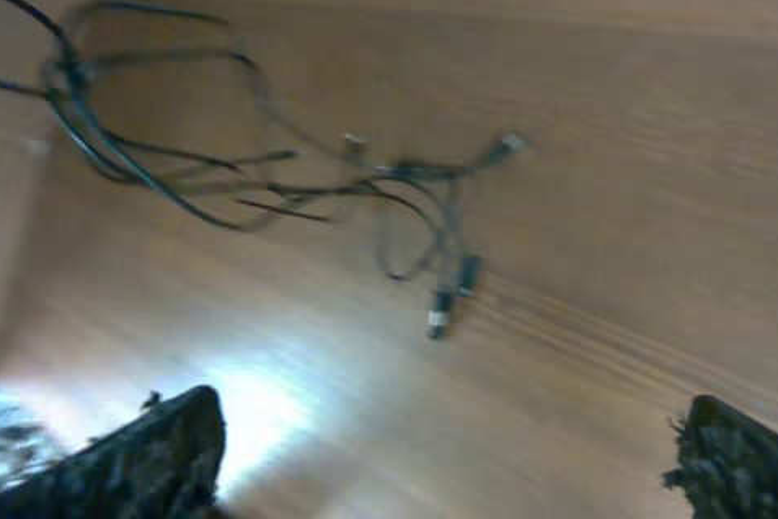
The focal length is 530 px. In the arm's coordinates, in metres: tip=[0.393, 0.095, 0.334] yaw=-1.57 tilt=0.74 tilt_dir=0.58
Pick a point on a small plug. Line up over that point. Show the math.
Small plug: at (442, 297)
Spot straight below the gripper: (665, 341)
Gap right in the picture ≈ -0.189 m
Gap up in the picture ≈ 0.034 m
Picture right, in the arm's axes = (cos(yaw), sin(yaw)) = (cos(-1.57), sin(-1.57)) = (0.001, -1.000)
Picture up, in the arm's axes = (-sin(yaw), cos(yaw)) = (1.000, 0.001)
Move = gap right × picture right + gap up × picture up = -0.189 × (0.001, -1.000) + 0.034 × (1.000, 0.001) = (0.034, 0.189) m
New position = tip + move = (0.393, 0.095) + (0.034, 0.189) = (0.427, 0.284) m
Length of the move = √(0.034² + 0.189²) = 0.192 m
Lined up before the move (within 0.02 m)? 0.192 ≥ 0.02, so no
